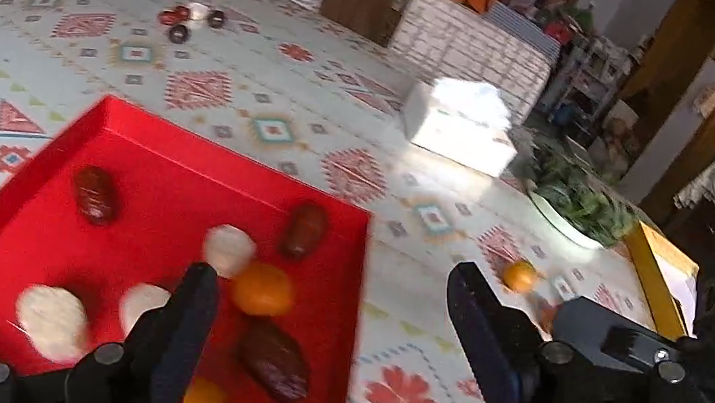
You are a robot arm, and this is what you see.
Input: Would the orange at (262, 290) go between two walls 8 centimeters apart?
Output: Yes
Input: How far off is the orange at (262, 290) from whoever took this picture, in cm?
Output: 23.4 centimeters
